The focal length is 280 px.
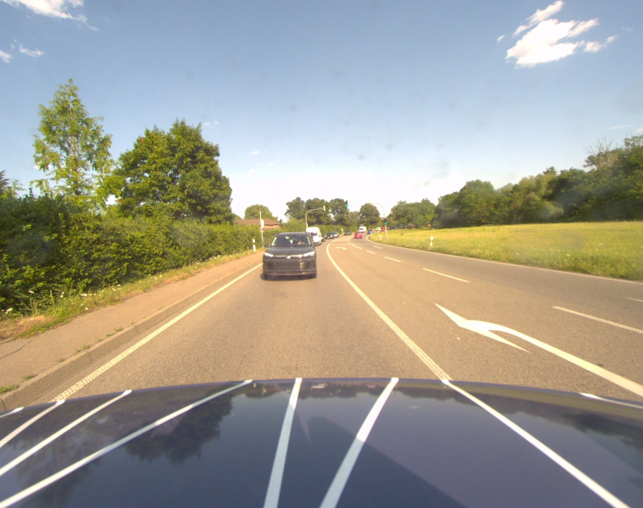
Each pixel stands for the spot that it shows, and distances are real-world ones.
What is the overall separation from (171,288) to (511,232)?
29.5 metres

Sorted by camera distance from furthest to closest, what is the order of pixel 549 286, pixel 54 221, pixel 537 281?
pixel 537 281
pixel 549 286
pixel 54 221

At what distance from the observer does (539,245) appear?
18.3 metres

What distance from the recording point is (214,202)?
21015 millimetres

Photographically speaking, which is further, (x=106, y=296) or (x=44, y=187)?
(x=44, y=187)

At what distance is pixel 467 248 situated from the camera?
770 inches

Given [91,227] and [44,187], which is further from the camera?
[44,187]

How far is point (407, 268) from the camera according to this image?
12889 millimetres

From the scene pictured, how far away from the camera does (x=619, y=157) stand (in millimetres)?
53276

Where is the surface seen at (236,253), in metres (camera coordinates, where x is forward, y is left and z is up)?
(19.97, 6.20, 0.06)

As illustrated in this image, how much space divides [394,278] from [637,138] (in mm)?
61048

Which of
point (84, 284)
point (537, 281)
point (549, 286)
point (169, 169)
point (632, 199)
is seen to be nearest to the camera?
point (84, 284)

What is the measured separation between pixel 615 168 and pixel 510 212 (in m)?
30.8

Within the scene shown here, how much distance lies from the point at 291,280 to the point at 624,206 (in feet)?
217

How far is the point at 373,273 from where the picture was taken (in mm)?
11579

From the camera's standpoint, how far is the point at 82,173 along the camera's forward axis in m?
12.4

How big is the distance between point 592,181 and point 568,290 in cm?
7795

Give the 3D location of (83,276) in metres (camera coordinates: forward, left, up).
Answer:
(6.37, 5.68, -0.54)

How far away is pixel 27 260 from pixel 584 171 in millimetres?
90304

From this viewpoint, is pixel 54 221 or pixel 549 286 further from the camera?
pixel 549 286

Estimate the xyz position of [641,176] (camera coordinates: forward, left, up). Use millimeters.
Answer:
(44291, -45810, 11295)

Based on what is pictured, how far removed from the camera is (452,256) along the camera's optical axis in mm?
17597

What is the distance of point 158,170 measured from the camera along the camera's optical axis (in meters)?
20.9
